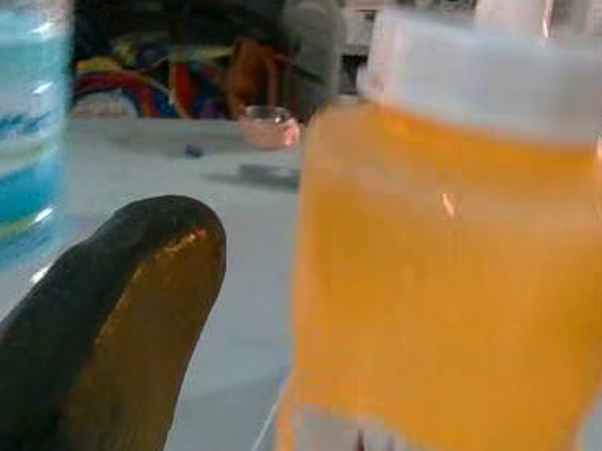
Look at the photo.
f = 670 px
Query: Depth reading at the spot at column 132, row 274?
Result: Roughly 7.4 cm
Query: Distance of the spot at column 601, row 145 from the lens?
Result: Roughly 7.9 cm
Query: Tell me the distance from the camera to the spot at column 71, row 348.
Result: Roughly 6.4 cm
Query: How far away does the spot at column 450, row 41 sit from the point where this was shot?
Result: Roughly 7.2 cm
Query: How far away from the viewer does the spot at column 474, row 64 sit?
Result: Roughly 7.1 cm
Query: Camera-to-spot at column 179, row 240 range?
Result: Roughly 8.6 cm
